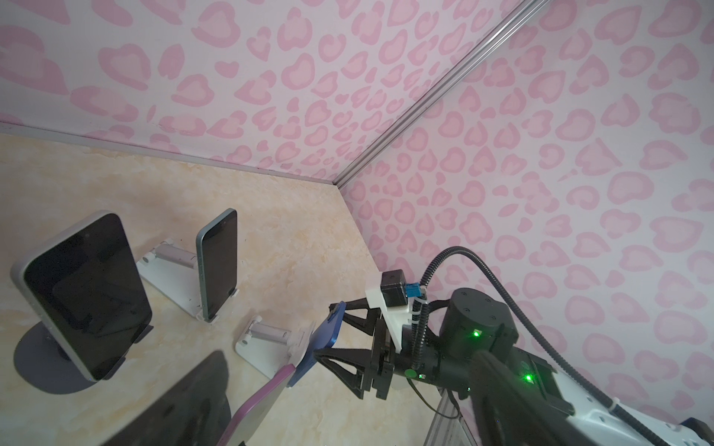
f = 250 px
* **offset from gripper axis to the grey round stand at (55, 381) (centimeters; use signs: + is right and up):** -29, -16
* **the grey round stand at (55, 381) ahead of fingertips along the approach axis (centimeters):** 9
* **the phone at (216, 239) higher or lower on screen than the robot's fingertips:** higher
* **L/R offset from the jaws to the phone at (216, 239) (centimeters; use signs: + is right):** -16
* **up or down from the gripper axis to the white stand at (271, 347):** down
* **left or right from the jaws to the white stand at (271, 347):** left
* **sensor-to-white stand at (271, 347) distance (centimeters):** 42
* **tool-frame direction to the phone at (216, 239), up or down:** down
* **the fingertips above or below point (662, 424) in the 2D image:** above
